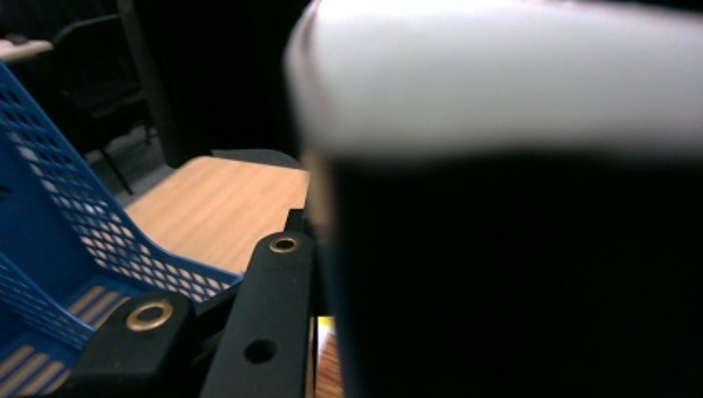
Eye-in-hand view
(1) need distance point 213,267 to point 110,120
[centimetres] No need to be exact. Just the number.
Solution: 169
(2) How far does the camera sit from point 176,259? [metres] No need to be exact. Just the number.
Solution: 0.33
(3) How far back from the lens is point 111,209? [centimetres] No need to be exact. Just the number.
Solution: 32
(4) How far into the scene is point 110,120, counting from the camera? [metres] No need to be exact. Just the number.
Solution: 1.62
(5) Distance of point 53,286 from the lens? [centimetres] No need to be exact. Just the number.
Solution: 39
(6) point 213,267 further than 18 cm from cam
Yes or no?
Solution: yes
